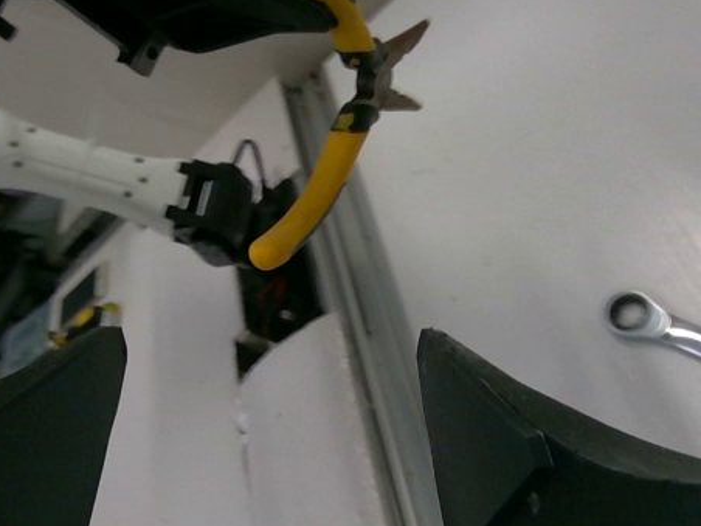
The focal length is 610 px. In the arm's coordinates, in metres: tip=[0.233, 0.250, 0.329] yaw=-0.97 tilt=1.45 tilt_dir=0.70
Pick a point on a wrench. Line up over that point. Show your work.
Wrench: pixel (636, 317)
Spot straight below the gripper: (628, 510)
Offset right in the image: about 0.035 m
Offset up in the image: about 0.114 m
Image right, in the arm's axes = (cos(yaw), sin(yaw)) = (cos(-0.97), sin(-0.97)) = (0.565, -0.825)
Image up, in the arm's axes = (-sin(yaw), cos(yaw)) = (0.825, 0.565)
Move = offset right * image right + offset up * image up = 0.035 * (0.565, -0.825) + 0.114 * (0.825, 0.565) = (0.114, 0.036) m
New position = tip + move = (0.233, 0.250) + (0.114, 0.036) = (0.347, 0.286) m
Length of the move = sqrt(0.114^2 + 0.036^2) = 0.120 m
Lined up already (within 0.02 m)? 0.120 >= 0.02, so no
